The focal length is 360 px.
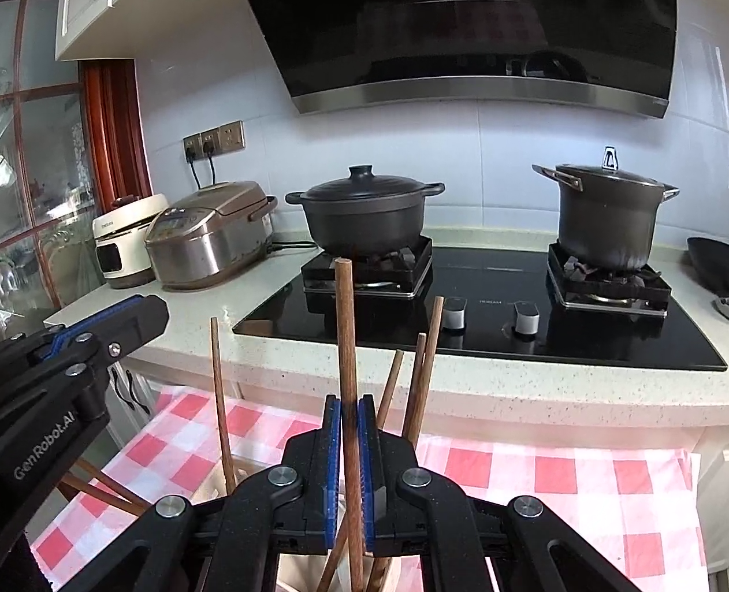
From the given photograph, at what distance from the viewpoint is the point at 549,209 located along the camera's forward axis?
31.76 inches

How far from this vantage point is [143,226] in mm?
859

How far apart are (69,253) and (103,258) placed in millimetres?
535

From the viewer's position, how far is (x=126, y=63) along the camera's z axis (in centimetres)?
92.5

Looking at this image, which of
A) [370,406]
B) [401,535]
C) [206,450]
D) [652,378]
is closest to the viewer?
[401,535]

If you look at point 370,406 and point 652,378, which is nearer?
point 370,406

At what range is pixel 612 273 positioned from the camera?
0.493 meters

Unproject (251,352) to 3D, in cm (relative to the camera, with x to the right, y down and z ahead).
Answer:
(-16.6, 8.2, 50.2)

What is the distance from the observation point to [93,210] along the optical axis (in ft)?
3.506

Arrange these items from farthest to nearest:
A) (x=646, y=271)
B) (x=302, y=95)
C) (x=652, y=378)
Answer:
(x=302, y=95), (x=646, y=271), (x=652, y=378)

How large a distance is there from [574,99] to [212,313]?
0.898m

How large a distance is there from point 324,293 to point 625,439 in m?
0.551

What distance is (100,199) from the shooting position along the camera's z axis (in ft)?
3.441

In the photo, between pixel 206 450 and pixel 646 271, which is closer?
pixel 206 450

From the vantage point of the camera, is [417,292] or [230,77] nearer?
[417,292]

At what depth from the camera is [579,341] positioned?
0.433 metres

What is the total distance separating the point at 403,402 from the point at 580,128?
2.571 ft

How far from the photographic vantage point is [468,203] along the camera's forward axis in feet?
2.864

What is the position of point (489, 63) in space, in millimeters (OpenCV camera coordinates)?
(266, -492, 603)

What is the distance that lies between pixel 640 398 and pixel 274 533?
1.416 feet

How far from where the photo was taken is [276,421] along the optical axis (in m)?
0.494

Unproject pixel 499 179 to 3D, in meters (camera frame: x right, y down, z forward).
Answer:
(0.339, -0.295, 0.821)

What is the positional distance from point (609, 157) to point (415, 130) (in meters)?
0.495
